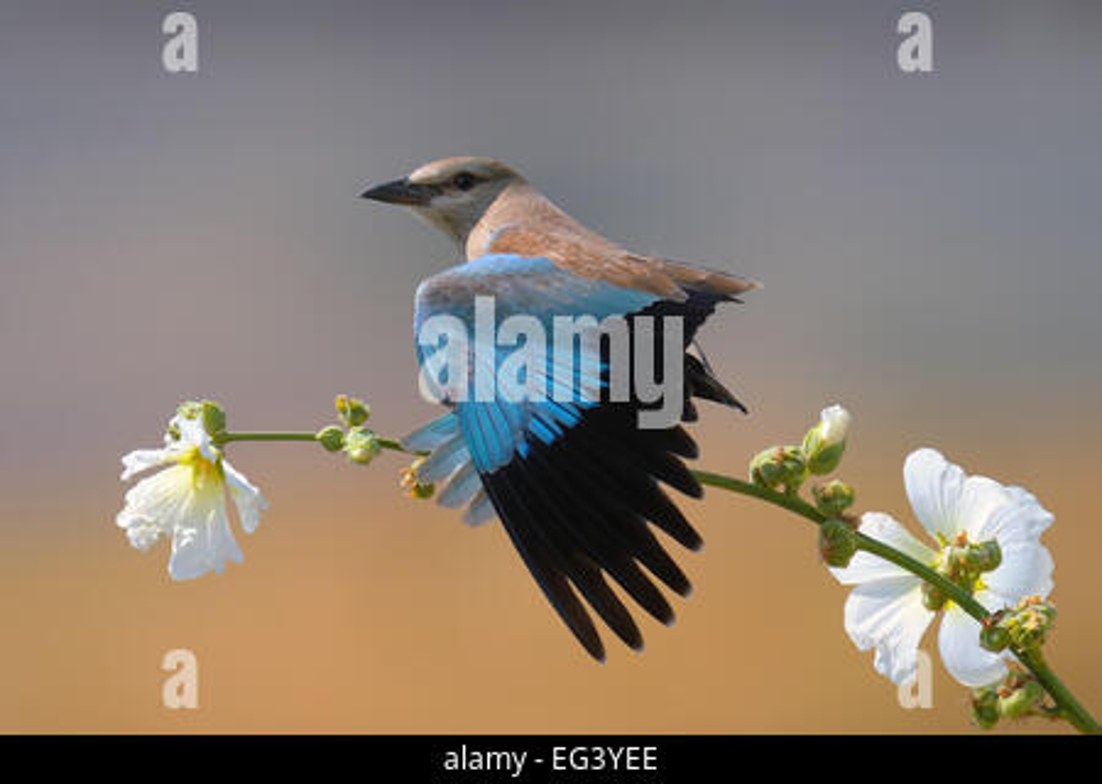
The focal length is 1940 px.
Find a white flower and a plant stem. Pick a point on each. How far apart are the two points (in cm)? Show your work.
White flower: pixel (948, 525), depth ~ 85.7 cm
Plant stem: pixel (819, 520), depth ~ 81.0 cm
Gap in the image plane ~ 6.4 cm
Depth gap = 85.7 - 81.0 = 4.7 cm
Total distance = sqrt(gap in the image plane**2 + depth gap**2) = sqrt(6.4**2 + 4.7**2) = 7.9 cm
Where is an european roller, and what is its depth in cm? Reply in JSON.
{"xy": [579, 432], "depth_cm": 98.3}
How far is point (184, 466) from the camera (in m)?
0.93
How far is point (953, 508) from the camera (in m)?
0.85
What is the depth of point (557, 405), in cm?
100.6
